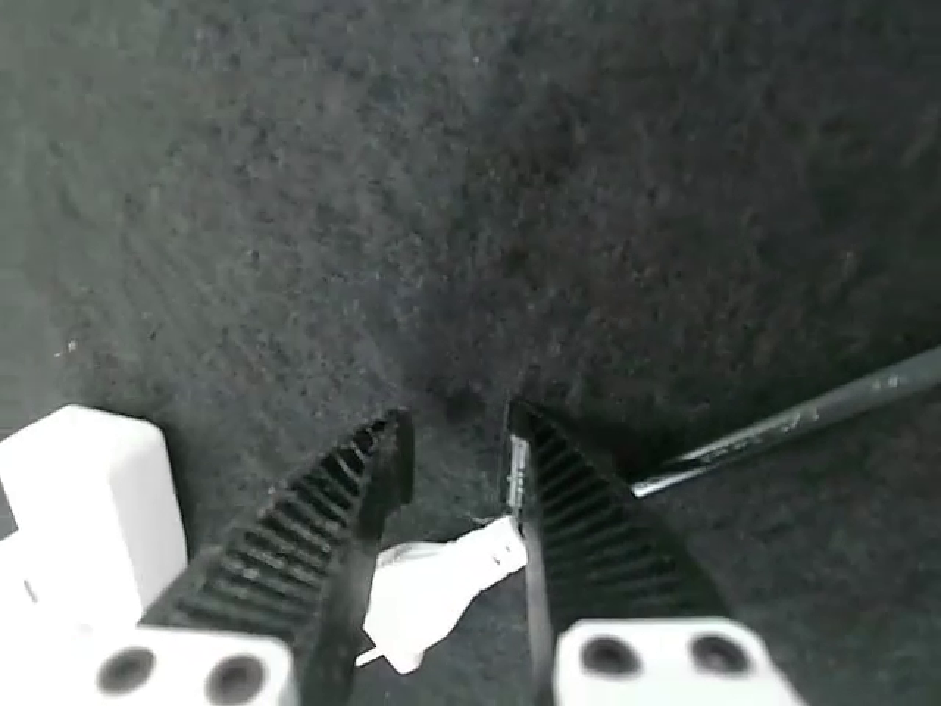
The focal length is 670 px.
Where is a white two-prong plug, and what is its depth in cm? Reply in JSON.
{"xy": [434, 581], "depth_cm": 13.4}
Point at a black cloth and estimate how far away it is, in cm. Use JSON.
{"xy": [443, 175], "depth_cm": 11.3}
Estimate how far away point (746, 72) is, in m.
0.09
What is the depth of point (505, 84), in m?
0.10
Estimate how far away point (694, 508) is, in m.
0.12
